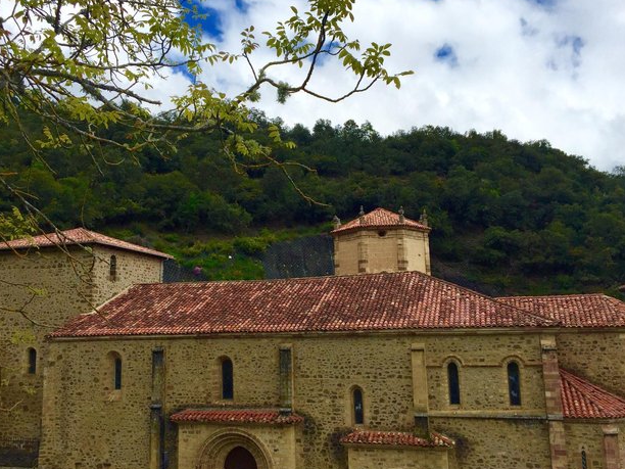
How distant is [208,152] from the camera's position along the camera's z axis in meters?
71.2

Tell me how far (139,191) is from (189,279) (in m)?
16.1

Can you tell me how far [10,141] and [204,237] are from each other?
20828mm

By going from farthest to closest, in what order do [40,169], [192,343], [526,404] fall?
[40,169] > [192,343] > [526,404]

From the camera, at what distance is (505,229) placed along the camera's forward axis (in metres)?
64.1

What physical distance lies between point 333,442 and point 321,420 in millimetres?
737

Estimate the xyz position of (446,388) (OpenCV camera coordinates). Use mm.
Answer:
(3865, 4439, 15343)

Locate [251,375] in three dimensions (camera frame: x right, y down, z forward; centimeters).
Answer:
(-194, 451, 1715)

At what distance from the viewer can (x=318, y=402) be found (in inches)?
644

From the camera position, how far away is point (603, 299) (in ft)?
55.9

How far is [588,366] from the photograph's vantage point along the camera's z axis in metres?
15.9

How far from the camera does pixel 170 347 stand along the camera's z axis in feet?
59.0

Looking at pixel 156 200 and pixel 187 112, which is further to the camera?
pixel 156 200

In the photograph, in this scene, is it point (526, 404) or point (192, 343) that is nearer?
point (526, 404)

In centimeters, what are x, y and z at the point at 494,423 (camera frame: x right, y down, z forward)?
(503, 522, 1468)

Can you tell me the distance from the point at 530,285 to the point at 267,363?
4775cm

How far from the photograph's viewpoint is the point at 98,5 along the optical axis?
5.48 m

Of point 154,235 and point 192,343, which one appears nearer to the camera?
point 192,343

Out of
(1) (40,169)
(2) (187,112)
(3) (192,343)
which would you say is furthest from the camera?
(1) (40,169)

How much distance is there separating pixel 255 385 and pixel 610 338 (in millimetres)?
10817

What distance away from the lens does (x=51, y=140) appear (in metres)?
6.75

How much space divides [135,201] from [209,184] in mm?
10076

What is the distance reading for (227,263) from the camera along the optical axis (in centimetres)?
5265
